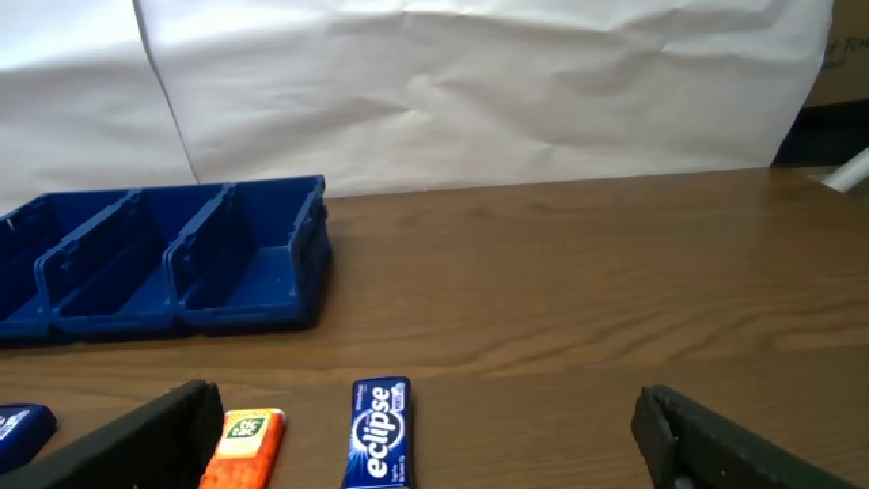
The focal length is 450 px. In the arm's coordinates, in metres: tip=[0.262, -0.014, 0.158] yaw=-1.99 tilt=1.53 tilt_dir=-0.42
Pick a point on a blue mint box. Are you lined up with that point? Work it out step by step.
Blue mint box: pixel (29, 423)
Spot straight below the gripper: below the picture
Error right in the picture ~ -0.269 m
Error up in the picture ~ 0.112 m
Picture right, in the arm's axes = (cos(yaw), sin(yaw)) = (cos(-1.99), sin(-1.99)) = (-0.407, -0.913)
Picture up, in the arm's axes = (-sin(yaw), cos(yaw)) = (0.913, -0.407)
Move = error right * picture right + error up * picture up = -0.269 * (-0.407, -0.913) + 0.112 * (0.913, -0.407) = (0.212, 0.200) m
Goal = tip + move = (0.262, -0.014) + (0.212, 0.200) = (0.474, 0.186) m
Length of the move = sqrt(0.212**2 + 0.200**2) = 0.291 m
Lined up (within 0.02 m)? 0.291 >= 0.02, so no
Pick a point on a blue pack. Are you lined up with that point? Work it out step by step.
Blue pack: pixel (382, 427)
Spot straight below the gripper: below the picture
Error right in the picture ~ -0.040 m
Error up in the picture ~ 0.103 m
Picture right, in the arm's axes = (cos(yaw), sin(yaw)) = (cos(-1.99), sin(-1.99)) = (-0.407, -0.913)
Picture up, in the arm's axes = (-sin(yaw), cos(yaw)) = (0.913, -0.407)
Move = error right * picture right + error up * picture up = -0.040 * (-0.407, -0.913) + 0.103 * (0.913, -0.407) = (0.110, -0.005) m
Goal = tip + move = (0.262, -0.014) + (0.110, -0.005) = (0.372, -0.019) m
Length of the move = sqrt(0.110**2 + (-0.005)**2) = 0.110 m
Lined up (within 0.02 m)? 0.110 >= 0.02, so no
